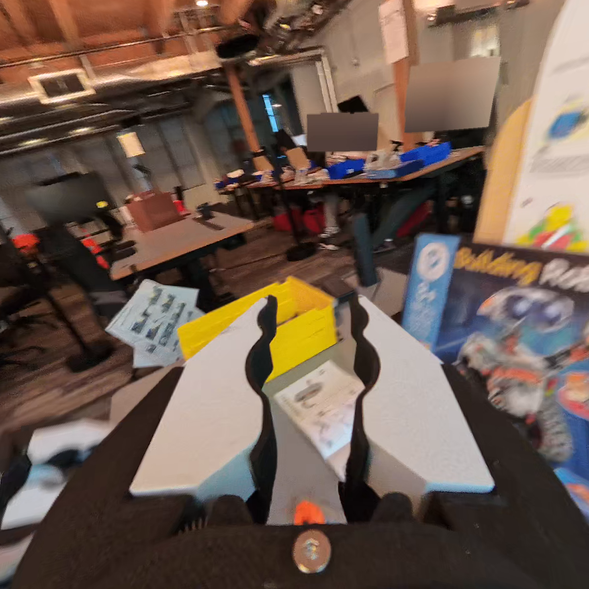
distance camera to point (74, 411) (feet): 7
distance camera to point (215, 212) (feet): 9
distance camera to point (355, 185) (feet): 10
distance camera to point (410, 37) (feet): 10
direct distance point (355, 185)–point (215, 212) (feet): 4
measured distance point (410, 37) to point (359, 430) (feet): 13
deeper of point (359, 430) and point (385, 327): point (385, 327)
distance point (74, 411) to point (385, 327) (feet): 9
